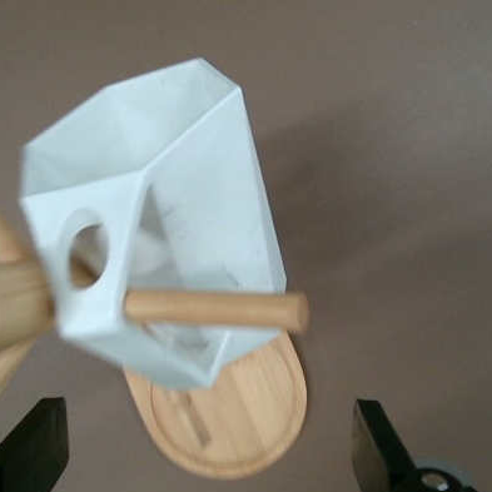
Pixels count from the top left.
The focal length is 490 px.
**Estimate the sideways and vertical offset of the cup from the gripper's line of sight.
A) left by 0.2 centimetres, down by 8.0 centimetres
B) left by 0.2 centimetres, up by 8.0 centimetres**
B) left by 0.2 centimetres, up by 8.0 centimetres

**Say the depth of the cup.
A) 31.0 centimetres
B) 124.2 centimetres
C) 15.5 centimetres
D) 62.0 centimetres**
C) 15.5 centimetres

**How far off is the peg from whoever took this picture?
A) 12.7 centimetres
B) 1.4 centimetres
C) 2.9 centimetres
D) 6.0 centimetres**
A) 12.7 centimetres

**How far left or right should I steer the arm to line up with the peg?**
right by 0.3 centimetres

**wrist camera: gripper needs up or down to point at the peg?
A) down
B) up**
B) up

